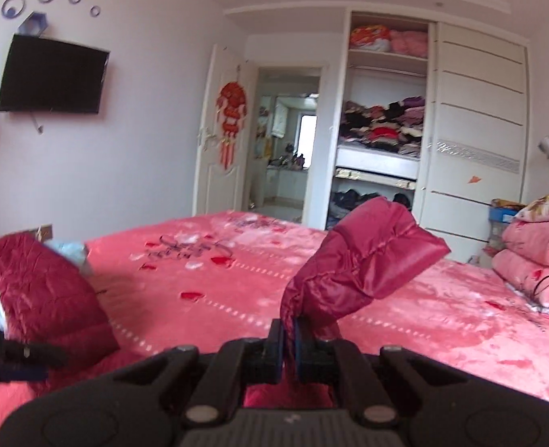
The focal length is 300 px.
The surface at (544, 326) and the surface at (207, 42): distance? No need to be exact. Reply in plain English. Estimated: 2.9 metres.
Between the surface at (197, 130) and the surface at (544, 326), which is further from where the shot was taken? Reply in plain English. The more distant is the surface at (197, 130).
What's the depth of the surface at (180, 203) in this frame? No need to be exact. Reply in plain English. About 2.4 metres from the camera.
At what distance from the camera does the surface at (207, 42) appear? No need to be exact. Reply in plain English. Approximately 2.3 metres.
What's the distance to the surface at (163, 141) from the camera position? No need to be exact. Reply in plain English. Maybe 2.1 metres.
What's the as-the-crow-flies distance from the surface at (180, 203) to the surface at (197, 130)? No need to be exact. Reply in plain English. Estimated: 0.6 metres.
